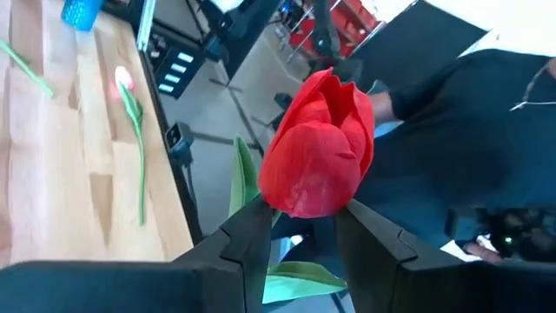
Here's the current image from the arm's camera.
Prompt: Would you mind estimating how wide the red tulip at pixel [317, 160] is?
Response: ~3.4 cm

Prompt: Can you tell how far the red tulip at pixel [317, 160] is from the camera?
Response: ~8.8 cm

